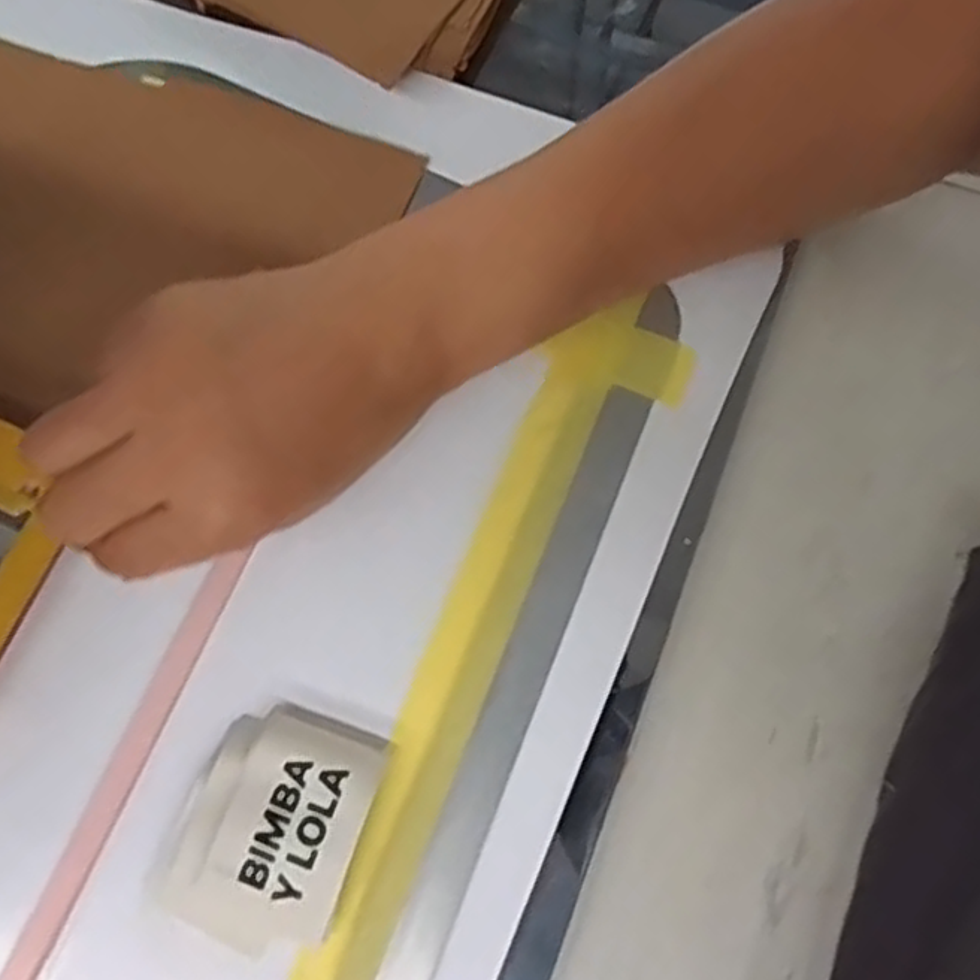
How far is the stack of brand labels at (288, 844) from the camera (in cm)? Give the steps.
Edges: (315, 712), (230, 946)
Real span ~ 7.7 cm
Span in pixels = sqrt((315 - 230)**2 + (946 - 712)**2) = 249 px
Focal length ~ 910 px
Distance from the camera = focal length * real span / span in pixels = 910 * 7.7 / 249 = 28.1 cm
